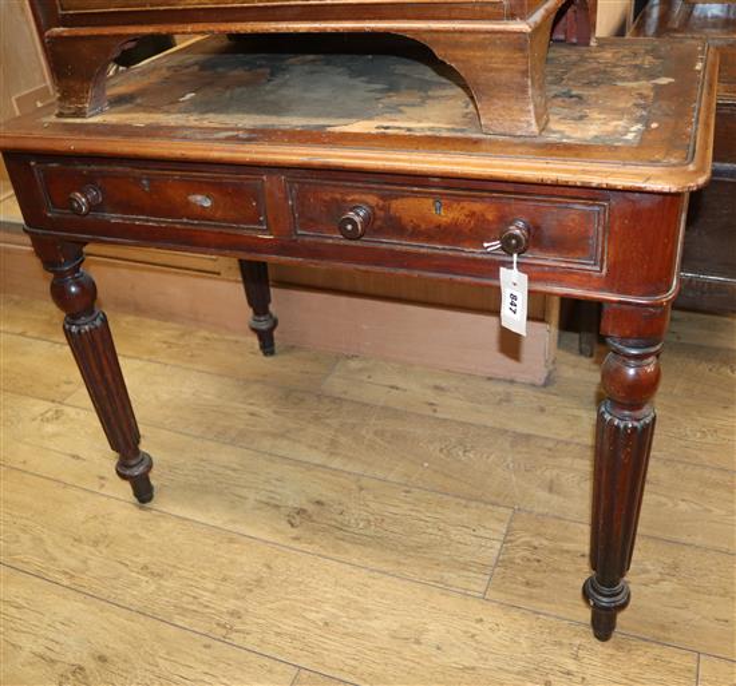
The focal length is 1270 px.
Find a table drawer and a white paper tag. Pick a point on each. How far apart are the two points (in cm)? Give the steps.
Table drawer: at (452, 219), depth ≈ 174.4 cm
White paper tag: at (513, 300), depth ≈ 175.4 cm
Offset in the image plane ≈ 13.8 cm
Depth offset = 175.4 − 174.4 = 1.0 cm
Distance = √(offset in the image plane² + depth offset²) = √(13.8² + 1.0²) = 13.8 cm
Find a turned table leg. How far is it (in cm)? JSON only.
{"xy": [620, 475], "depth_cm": 185.0}
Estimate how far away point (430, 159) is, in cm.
168.6
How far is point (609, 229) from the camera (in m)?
1.656
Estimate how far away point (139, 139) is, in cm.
187.8
